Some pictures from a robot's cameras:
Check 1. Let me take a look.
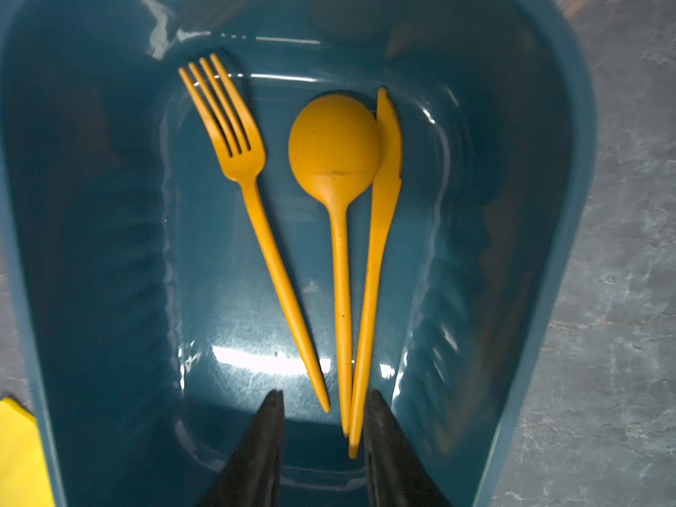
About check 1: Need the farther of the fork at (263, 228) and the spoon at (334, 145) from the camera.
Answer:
fork
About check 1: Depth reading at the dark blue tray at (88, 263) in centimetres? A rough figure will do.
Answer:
10
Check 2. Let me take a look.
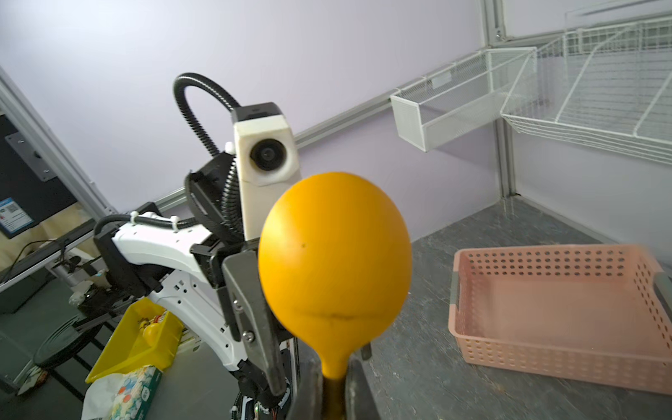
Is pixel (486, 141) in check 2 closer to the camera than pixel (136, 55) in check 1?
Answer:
no
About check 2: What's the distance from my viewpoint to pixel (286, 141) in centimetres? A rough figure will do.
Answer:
17
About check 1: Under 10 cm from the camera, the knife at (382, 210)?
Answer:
no
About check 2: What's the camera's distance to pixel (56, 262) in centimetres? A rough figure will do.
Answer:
74
